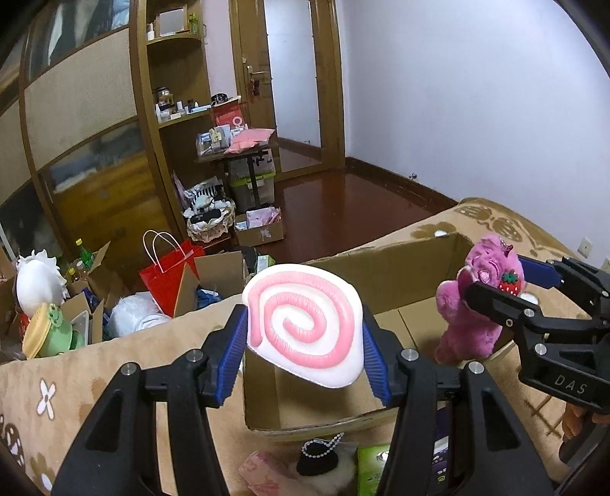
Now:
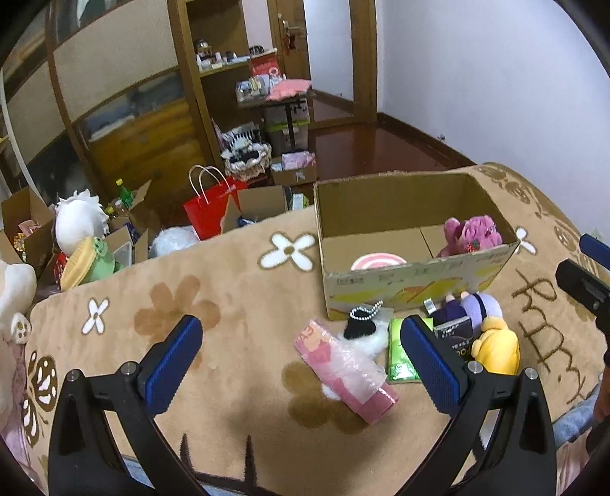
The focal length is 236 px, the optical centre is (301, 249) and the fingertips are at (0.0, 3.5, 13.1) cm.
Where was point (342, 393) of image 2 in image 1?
out of view
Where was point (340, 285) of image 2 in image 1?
[273, 439]
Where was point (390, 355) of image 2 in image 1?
[358, 488]
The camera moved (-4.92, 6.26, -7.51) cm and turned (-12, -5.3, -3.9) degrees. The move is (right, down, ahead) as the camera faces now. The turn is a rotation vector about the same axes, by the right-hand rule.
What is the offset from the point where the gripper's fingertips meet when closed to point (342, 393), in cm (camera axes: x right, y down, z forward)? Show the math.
Same point in image 1: out of view, so can't triangulate
Depth by eye: about 20.9 cm
Right of the camera: about 4.2 cm
Down from the camera: about 15.0 cm
Offset = (right, down, depth) - fingertips = (4.2, 15.0, 20.9) - (0.0, 3.5, 13.1) = (4.2, 11.5, 7.8) cm
Is that point where the fingertips would close? no
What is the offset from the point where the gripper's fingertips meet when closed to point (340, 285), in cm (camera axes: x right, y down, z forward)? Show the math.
Same point in image 1: (273, 439)
Lens distortion: too large to triangulate
Depth by eye: about 21.7 cm
Right of the camera = (x - centre x) * depth / focal length = (340 - 301) * 21.7 / 236 = 3.6 cm
Down from the camera = (y - centre y) * depth / focal length = (285 - 249) * 21.7 / 236 = 3.3 cm
Offset = (right, down, depth) - fingertips = (3.6, 3.3, 21.7) - (0.0, 3.5, 13.1) = (3.6, -0.2, 8.6) cm
Is that point where the fingertips would close? no
